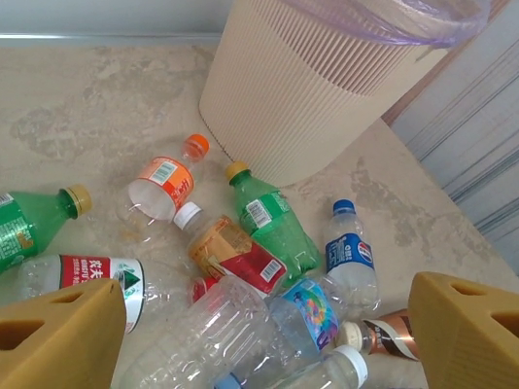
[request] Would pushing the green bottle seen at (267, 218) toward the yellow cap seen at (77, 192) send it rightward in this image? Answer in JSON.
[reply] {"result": "no"}
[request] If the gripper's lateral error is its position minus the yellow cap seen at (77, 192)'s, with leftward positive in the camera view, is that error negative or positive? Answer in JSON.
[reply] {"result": "negative"}
